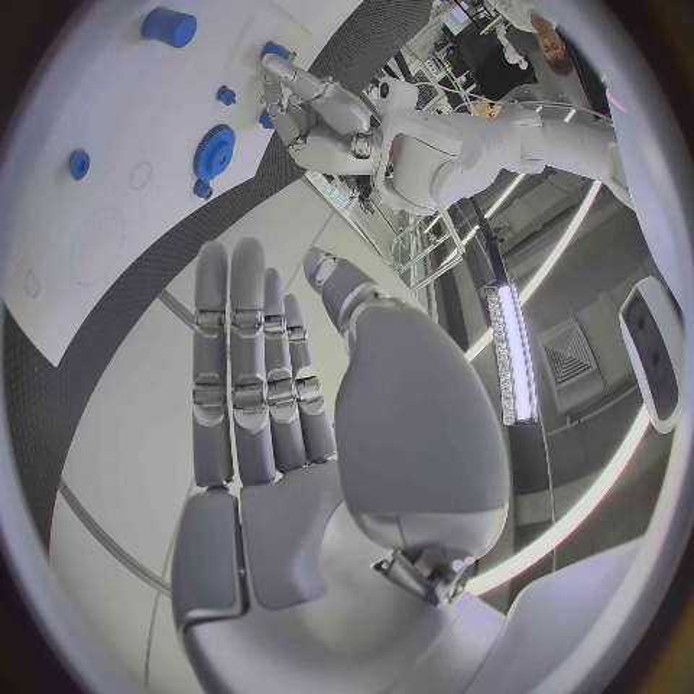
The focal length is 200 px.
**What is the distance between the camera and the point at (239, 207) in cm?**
33.3

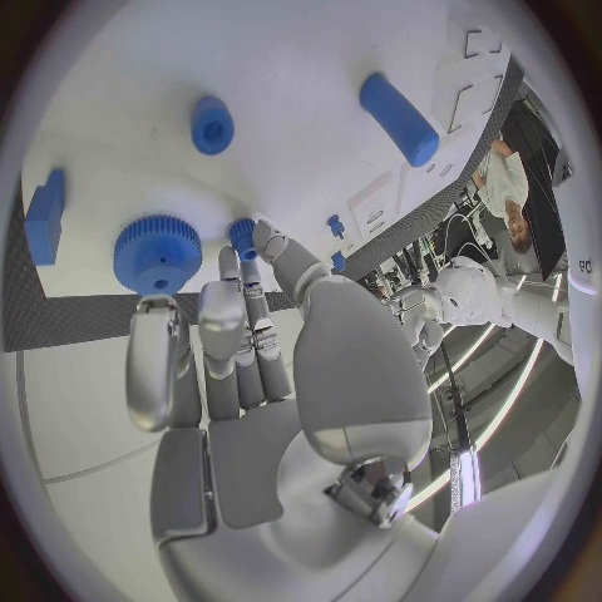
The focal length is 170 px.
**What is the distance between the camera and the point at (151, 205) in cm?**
6.4

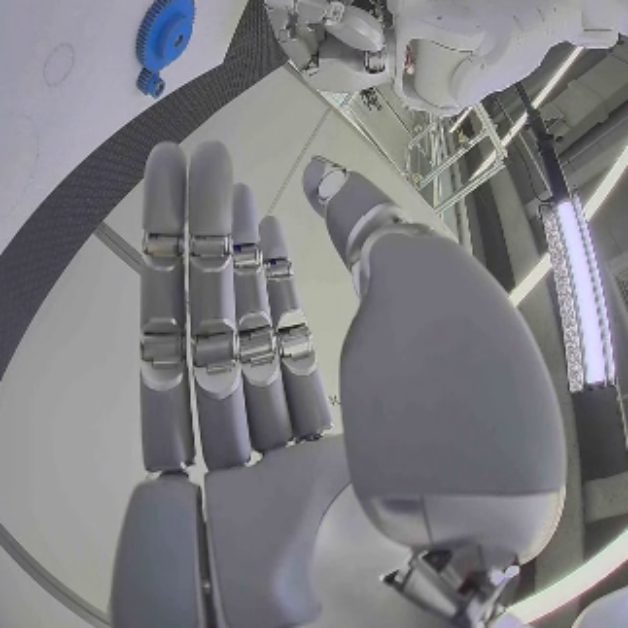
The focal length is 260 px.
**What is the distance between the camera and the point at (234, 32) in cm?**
24.6

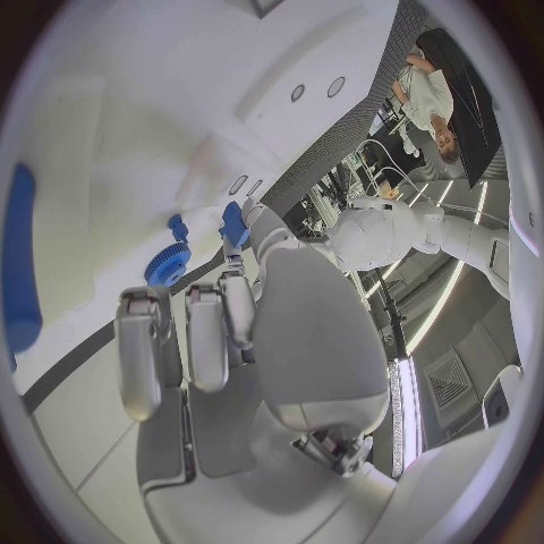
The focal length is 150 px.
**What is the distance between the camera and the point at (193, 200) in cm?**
12.0

